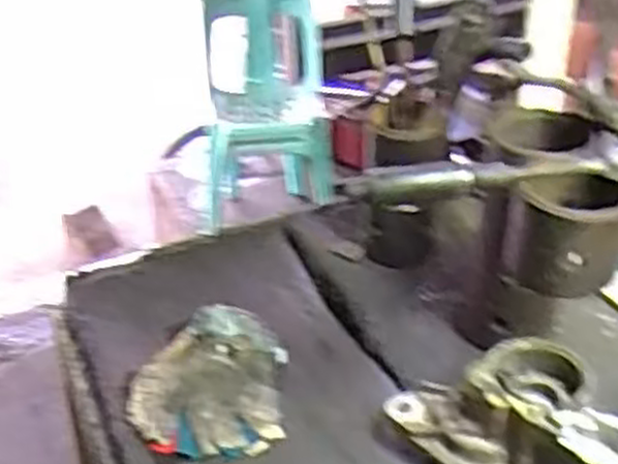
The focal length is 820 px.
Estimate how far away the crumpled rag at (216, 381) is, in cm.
80.1
